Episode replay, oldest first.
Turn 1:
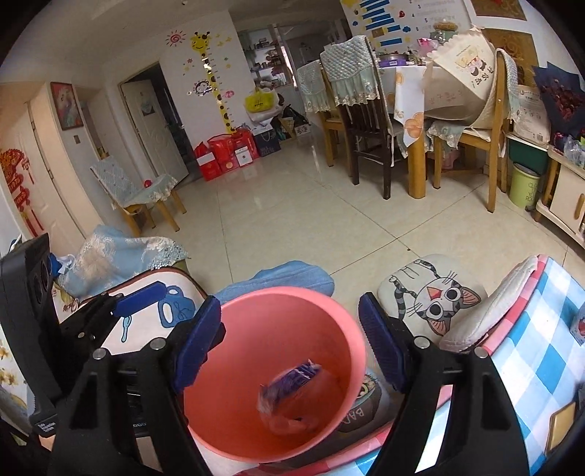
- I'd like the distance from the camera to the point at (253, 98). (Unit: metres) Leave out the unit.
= 2.52
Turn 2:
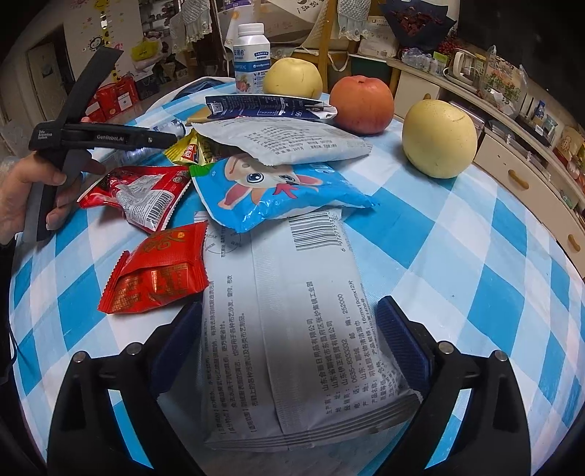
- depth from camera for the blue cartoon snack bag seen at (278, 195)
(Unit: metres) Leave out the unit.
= 0.12
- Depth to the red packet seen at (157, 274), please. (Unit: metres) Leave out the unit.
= 0.10
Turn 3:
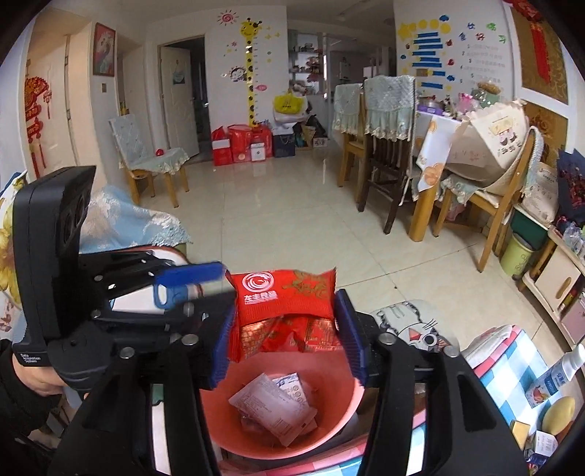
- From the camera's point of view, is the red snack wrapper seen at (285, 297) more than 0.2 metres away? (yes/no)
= No.
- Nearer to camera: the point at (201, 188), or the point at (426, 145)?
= point at (426, 145)
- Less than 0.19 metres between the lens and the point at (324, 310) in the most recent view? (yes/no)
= Yes.
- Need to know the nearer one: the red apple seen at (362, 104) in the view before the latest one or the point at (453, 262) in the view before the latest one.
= point at (453, 262) in the view before the latest one
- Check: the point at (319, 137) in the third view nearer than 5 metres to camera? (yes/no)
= Yes.
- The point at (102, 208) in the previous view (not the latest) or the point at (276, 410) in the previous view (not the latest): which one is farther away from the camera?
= point at (102, 208) in the previous view (not the latest)
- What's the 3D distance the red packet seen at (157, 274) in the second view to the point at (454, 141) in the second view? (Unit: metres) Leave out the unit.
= 0.24
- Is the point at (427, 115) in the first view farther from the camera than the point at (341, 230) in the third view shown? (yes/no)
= No.
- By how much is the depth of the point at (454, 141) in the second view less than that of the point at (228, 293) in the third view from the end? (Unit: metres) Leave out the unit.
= 0.21
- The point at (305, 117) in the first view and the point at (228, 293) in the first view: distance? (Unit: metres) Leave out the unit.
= 3.59
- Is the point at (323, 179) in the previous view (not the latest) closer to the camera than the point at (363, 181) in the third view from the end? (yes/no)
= Yes.
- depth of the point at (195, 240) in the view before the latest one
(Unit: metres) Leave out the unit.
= 0.12
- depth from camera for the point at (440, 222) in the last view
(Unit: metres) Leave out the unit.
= 1.23
